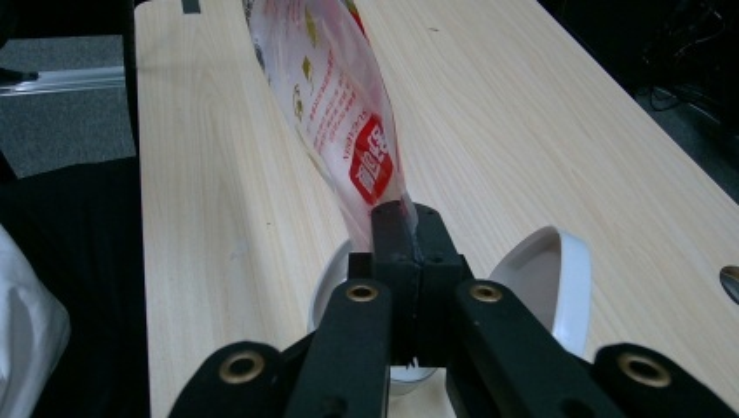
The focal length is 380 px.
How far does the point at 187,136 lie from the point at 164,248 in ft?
0.40

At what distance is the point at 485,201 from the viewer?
0.38 meters

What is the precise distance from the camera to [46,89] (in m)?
1.19

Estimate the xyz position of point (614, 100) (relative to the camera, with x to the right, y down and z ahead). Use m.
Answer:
(0.326, -0.146, 0.497)

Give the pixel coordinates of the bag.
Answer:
(337, 96)

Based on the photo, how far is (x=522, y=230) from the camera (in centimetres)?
36.3

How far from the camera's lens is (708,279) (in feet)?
1.19

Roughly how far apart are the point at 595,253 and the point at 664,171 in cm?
17.1

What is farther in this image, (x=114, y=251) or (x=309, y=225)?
(x=114, y=251)

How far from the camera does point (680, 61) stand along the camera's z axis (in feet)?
5.08

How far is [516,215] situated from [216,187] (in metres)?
0.29

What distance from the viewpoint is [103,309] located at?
1.198ft

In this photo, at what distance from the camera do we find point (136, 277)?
38.6 cm

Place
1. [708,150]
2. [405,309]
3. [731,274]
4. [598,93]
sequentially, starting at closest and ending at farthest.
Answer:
[405,309] → [731,274] → [598,93] → [708,150]

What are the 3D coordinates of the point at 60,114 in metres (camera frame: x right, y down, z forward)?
(-0.942, -0.295, 1.149)

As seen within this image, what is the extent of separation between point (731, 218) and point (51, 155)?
4.809ft

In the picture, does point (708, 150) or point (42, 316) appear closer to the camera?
point (42, 316)

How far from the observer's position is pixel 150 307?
0.925ft
